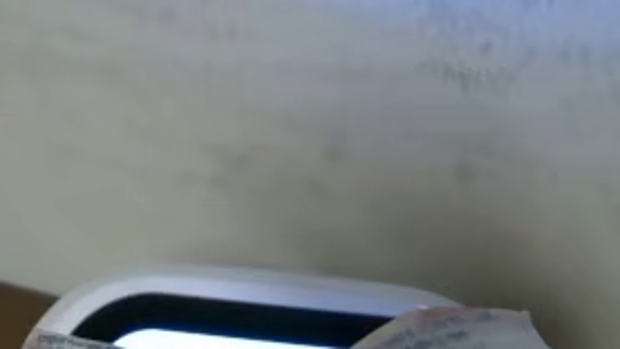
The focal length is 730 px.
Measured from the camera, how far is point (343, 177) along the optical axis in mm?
170

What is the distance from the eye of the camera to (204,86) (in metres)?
0.165

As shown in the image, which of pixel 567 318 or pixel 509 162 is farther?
pixel 567 318

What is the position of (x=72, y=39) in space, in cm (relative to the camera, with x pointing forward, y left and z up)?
(16.5, 5.4, 3.0)

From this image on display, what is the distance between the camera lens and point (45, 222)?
0.671 ft

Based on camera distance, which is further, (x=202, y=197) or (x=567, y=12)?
(x=202, y=197)

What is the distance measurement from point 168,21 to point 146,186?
0.048 metres

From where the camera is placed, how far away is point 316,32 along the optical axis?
150 mm

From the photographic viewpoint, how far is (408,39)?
147 mm

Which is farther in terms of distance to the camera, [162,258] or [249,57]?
[162,258]

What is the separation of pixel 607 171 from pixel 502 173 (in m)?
0.021

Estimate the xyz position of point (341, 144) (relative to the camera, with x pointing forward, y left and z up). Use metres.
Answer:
(0.165, -0.007, 0.006)

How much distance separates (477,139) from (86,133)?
0.095 metres

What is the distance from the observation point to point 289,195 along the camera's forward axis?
0.580 feet

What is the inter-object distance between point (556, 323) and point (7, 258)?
0.160 metres

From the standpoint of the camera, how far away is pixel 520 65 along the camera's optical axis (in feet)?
0.473

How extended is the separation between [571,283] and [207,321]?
9.2cm

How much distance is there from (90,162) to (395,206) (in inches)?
3.11

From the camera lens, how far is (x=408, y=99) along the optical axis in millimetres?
155

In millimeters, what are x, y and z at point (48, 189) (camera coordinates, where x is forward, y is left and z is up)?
(196, 72, -4)

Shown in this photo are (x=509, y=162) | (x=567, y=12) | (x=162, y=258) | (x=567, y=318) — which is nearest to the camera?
(x=567, y=12)

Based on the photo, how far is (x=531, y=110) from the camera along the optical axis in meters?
0.150

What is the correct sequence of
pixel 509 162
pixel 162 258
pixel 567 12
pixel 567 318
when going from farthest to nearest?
pixel 162 258, pixel 567 318, pixel 509 162, pixel 567 12
